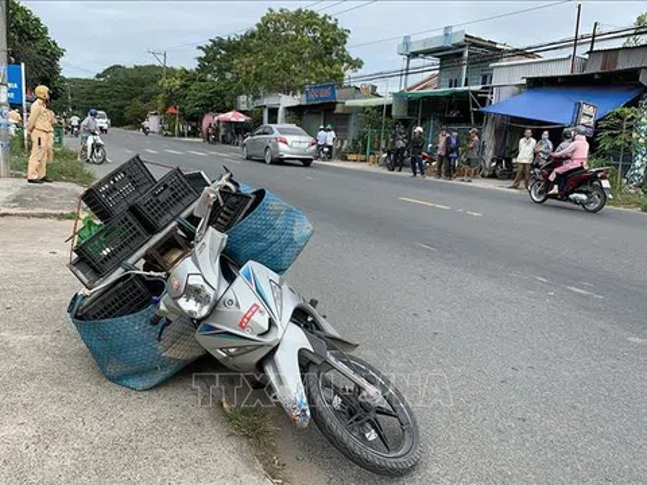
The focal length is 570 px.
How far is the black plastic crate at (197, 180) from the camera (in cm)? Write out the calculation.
Endpoints: (185, 173), (202, 191)
Real size ≈ 16.4 cm
Size in pixels = √((202 − 185)² + (191 − 173)²) = 25 px
Depth = focal length × real size / size in pixels = 570 × 16.4 / 25 = 373.9 cm
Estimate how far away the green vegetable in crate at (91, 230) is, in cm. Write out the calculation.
Endpoints: (77, 243), (99, 221)
Real size ≈ 19.5 cm
Size in pixels = √((99 − 77)² + (243 − 221)²) = 31 px
Depth = focal length × real size / size in pixels = 570 × 19.5 / 31 = 358.5 cm
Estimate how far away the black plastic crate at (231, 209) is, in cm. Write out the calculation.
Endpoints: (242, 192), (218, 230)
Real size ≈ 25.5 cm
Size in pixels = √((242 − 218)² + (230 − 192)²) = 45 px
Depth = focal length × real size / size in pixels = 570 × 25.5 / 45 = 323.0 cm
